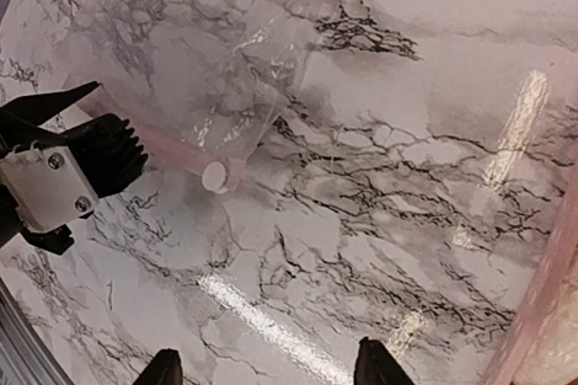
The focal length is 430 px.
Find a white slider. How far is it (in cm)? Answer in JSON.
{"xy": [214, 176], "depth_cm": 28.9}
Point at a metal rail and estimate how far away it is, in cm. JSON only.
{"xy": [25, 379], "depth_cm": 39.1}
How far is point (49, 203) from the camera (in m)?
0.204
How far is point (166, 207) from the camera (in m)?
0.308
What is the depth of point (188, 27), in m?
0.320
